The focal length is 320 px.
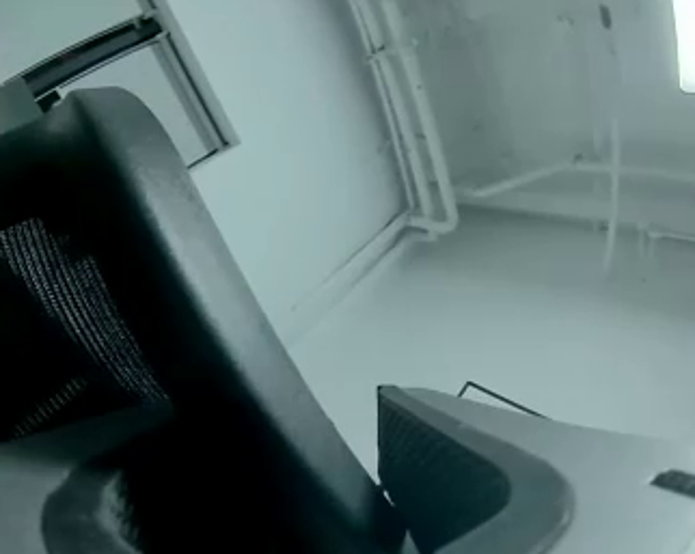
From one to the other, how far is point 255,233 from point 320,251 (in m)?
0.49

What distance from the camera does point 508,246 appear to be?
2403 millimetres

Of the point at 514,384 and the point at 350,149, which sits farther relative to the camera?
the point at 350,149

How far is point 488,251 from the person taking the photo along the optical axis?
2.43m

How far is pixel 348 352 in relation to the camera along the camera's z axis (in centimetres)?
207.8

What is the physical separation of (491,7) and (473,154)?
1193 millimetres

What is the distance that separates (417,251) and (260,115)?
1.62m

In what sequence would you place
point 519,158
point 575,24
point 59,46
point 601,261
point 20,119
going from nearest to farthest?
point 20,119
point 59,46
point 575,24
point 601,261
point 519,158

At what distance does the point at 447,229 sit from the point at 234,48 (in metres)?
1.83

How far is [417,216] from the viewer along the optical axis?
2.45 m

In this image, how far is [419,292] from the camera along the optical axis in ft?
7.60

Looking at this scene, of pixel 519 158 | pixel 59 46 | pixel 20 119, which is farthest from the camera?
pixel 519 158

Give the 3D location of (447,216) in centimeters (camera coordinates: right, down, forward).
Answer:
(72.3, -42.1, 229.2)

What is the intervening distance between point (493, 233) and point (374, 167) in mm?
1117

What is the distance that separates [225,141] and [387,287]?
1498 mm

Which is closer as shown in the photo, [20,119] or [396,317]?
[20,119]

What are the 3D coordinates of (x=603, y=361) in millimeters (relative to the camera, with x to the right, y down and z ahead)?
(1365, 479, 1549)

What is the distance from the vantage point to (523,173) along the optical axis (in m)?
2.26

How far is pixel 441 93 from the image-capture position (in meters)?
2.36

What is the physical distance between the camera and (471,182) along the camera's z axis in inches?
101.04

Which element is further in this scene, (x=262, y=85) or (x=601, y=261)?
(x=601, y=261)

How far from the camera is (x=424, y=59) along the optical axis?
2.17m

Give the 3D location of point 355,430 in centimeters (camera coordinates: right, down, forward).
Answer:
(4.9, 81.1, 168.9)
